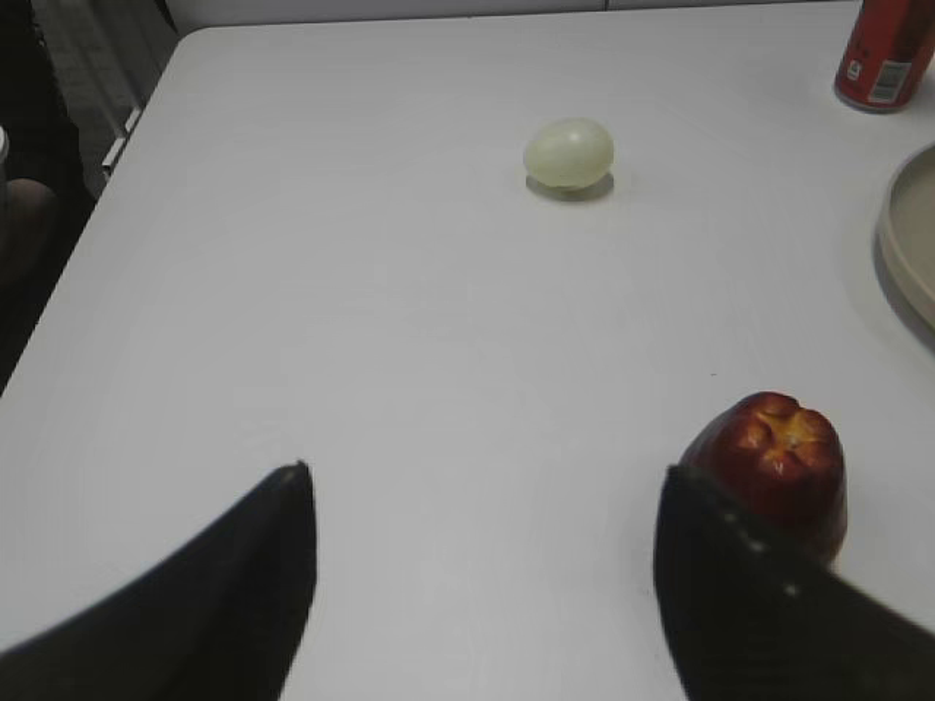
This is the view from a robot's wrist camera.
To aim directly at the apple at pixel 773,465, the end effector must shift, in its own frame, down.
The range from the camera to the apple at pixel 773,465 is 28.1 cm.
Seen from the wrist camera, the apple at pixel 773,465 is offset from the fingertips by 11.4 cm to the right.
